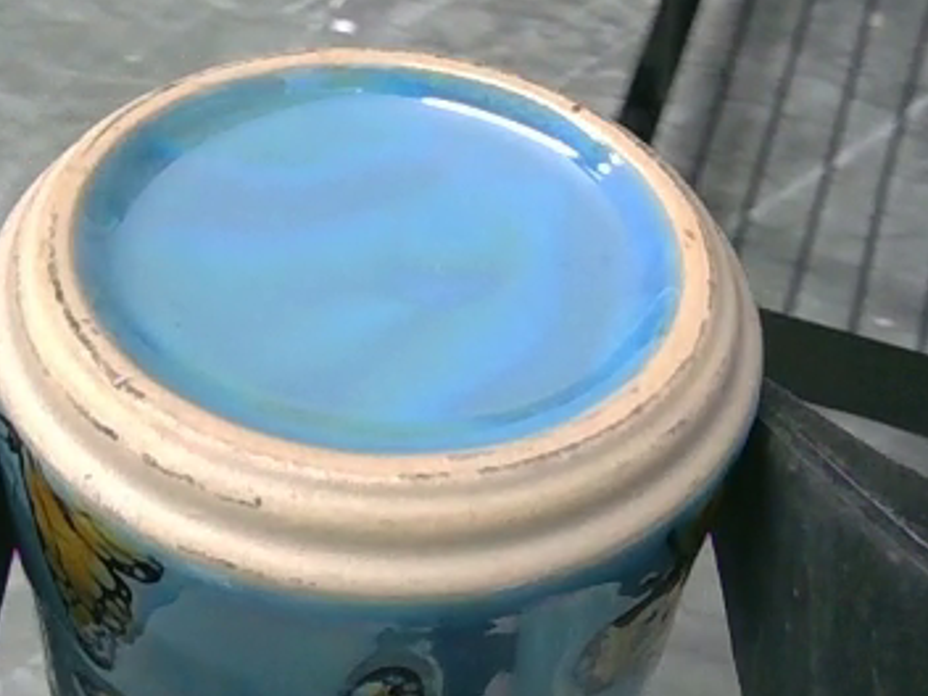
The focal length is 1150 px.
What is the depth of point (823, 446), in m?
0.110
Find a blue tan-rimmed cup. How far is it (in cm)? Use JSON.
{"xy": [370, 341], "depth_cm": 11.1}
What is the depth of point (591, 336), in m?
0.113
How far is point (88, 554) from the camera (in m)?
0.102
